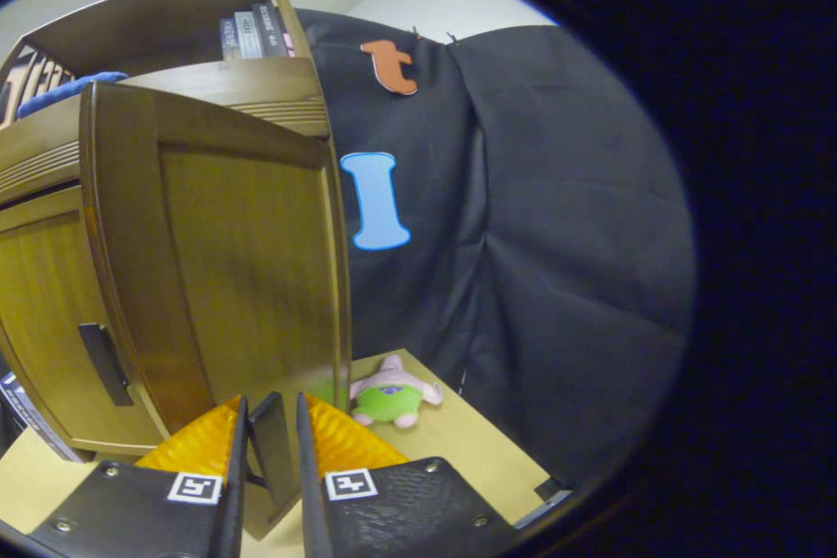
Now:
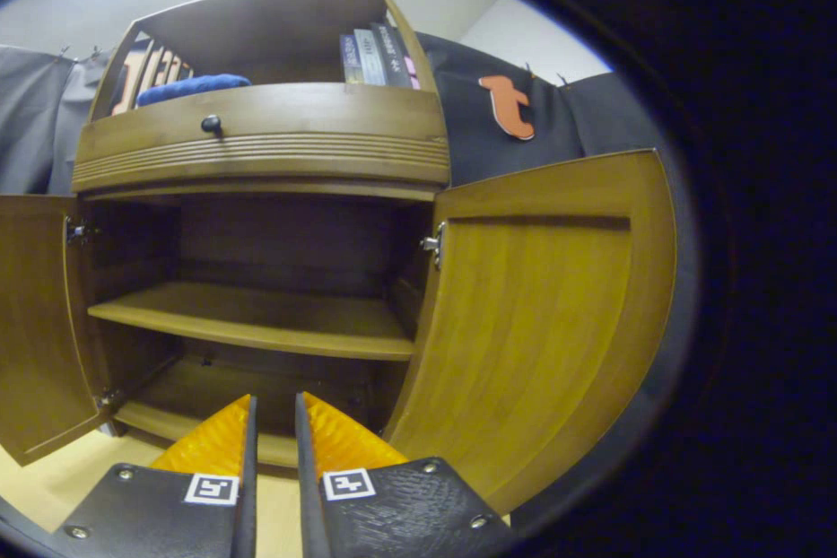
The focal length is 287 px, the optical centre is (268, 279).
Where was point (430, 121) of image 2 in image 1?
[305, 84]
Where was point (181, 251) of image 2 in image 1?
hidden
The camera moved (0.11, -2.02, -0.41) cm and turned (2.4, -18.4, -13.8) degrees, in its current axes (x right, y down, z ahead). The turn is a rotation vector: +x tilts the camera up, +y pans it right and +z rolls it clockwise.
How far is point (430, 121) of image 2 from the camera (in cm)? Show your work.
Same point in image 1: (305, 84)
Lens distortion: too large to triangulate
Depth by eye ≈ 24.2 cm
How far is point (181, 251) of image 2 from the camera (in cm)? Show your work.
Same point in image 1: hidden, so can't triangulate
Depth by eye ≈ 68.1 cm
